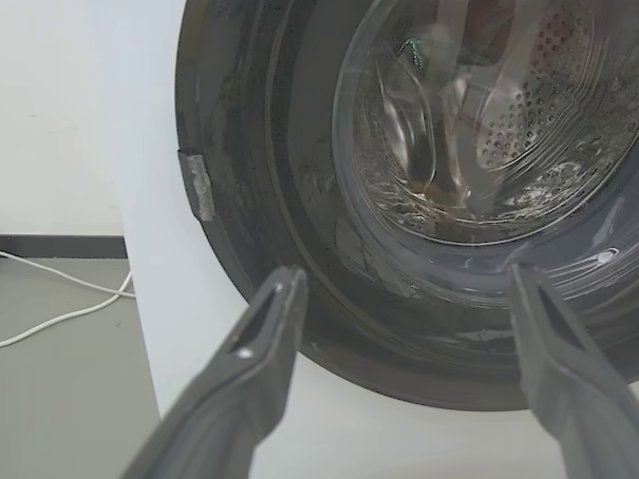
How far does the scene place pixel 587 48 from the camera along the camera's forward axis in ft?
1.232

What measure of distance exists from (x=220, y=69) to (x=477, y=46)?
0.192m

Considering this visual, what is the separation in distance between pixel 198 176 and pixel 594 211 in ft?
1.112

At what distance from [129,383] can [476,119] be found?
2.243ft

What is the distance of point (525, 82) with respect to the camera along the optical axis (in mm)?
399

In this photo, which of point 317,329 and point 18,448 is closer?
point 317,329

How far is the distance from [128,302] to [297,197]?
74.3 centimetres

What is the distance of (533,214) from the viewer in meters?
0.457

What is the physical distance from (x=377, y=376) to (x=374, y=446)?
0.145 meters

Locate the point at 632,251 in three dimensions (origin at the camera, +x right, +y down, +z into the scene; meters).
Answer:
(0.272, 0.010, 0.411)

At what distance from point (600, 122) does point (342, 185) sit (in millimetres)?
231

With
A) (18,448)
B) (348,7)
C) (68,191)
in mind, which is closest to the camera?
(348,7)

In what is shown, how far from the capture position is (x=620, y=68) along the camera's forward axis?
0.380 meters

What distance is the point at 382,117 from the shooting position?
0.406m

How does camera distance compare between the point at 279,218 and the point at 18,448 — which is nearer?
the point at 279,218

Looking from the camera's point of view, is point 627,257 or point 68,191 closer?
point 627,257

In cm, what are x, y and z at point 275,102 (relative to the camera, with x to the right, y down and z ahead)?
(-2.8, -8.9, 34.7)

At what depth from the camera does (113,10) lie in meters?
0.339

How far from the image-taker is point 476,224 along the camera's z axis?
18.21 inches

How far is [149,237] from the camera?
0.421 metres

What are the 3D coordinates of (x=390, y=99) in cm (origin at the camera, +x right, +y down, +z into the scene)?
(5.5, -10.9, 40.1)

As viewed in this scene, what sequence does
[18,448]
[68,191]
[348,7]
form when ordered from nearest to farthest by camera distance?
[348,7] < [18,448] < [68,191]

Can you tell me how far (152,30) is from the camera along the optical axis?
0.342 meters
